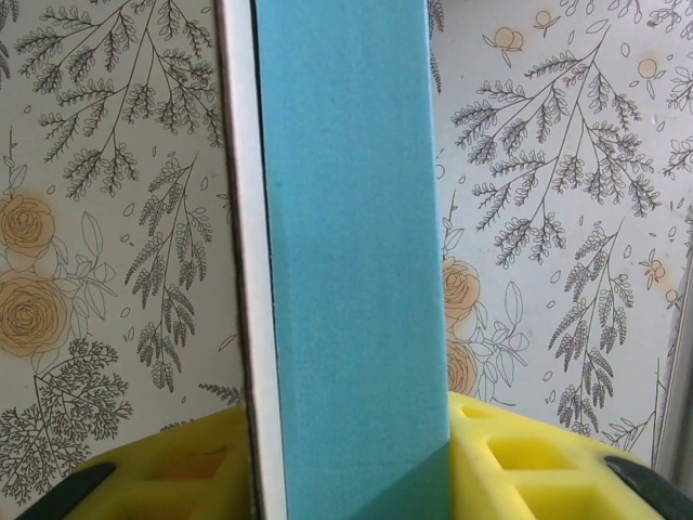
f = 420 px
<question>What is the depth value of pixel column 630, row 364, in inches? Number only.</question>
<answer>8.0</answer>
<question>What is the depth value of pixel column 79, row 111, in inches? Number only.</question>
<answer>7.6</answer>
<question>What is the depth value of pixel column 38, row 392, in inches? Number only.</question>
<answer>7.7</answer>
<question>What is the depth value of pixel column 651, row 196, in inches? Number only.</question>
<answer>7.8</answer>
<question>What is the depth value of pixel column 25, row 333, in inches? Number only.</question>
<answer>7.7</answer>
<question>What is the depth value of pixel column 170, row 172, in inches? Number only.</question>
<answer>7.6</answer>
